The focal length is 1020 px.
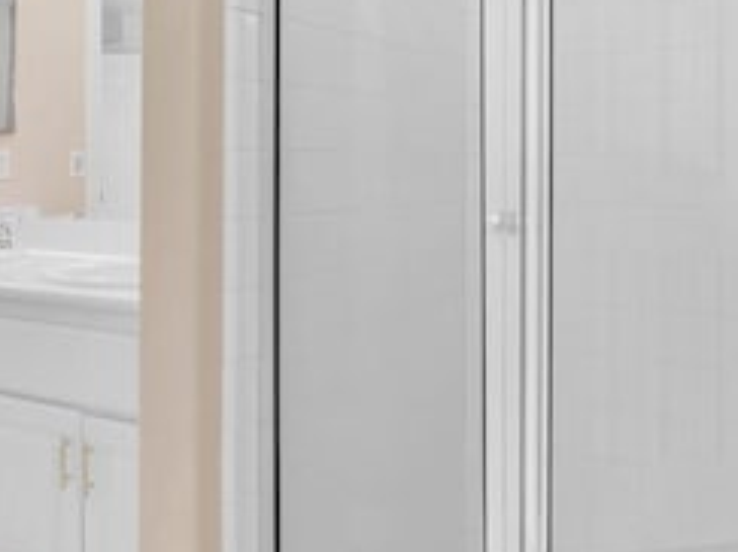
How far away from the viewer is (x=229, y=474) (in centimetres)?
172

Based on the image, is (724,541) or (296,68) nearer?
(724,541)

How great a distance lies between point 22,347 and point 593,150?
1453mm

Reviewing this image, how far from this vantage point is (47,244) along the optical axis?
10.00 ft

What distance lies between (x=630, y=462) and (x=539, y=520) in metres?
0.16

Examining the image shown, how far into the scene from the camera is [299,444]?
1.74 m

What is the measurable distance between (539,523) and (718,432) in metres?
0.29

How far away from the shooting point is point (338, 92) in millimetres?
1659

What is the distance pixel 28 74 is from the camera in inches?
119

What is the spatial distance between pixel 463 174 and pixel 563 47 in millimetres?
243

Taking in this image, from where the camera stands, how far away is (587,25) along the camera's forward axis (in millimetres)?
1420

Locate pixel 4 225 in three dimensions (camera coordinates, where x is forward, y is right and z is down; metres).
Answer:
(3.15, -1.13, -0.16)

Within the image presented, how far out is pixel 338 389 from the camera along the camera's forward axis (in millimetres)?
1709

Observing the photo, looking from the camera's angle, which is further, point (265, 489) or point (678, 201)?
point (265, 489)

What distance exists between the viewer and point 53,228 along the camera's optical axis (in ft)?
9.92

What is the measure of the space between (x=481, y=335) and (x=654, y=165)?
0.36 metres

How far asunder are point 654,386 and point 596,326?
0.36 ft

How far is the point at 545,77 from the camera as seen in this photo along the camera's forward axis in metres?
1.46

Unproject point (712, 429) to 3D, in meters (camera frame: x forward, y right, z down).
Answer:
(1.42, 0.46, 0.20)

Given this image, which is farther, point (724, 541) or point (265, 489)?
point (265, 489)

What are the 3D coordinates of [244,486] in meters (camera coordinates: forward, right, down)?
(1.75, -0.21, 0.35)
